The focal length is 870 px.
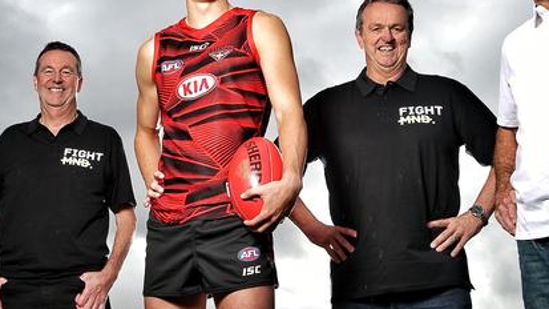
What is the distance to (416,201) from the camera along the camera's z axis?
528cm

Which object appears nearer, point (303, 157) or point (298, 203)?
point (303, 157)

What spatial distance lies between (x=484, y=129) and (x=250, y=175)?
5.95 ft

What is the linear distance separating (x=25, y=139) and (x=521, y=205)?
3.91m

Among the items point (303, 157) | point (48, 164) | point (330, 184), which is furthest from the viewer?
point (48, 164)

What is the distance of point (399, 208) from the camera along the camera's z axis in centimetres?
527

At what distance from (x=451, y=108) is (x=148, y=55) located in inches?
76.3

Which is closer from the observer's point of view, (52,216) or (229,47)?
(229,47)

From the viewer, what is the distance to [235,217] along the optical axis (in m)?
4.61

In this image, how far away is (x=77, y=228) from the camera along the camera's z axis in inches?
250

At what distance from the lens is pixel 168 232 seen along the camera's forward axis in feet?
15.5

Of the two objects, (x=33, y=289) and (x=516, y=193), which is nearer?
(x=516, y=193)

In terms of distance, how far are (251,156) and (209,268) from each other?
2.09 feet

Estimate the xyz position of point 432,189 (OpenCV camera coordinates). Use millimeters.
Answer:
(957, 213, 5336)

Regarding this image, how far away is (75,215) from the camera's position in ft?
20.9

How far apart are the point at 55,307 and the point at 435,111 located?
3004 millimetres

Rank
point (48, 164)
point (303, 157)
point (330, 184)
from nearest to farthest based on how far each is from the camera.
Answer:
point (303, 157)
point (330, 184)
point (48, 164)

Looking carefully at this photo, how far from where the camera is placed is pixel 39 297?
6209 mm

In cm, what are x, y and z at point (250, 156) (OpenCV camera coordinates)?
(-12, 1, 449)

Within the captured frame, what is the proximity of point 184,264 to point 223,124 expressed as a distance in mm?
781

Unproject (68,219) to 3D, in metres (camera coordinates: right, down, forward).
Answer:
(-1.52, 0.48, 6.37)

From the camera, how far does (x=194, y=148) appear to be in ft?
15.5

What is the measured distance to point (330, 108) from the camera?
566 cm
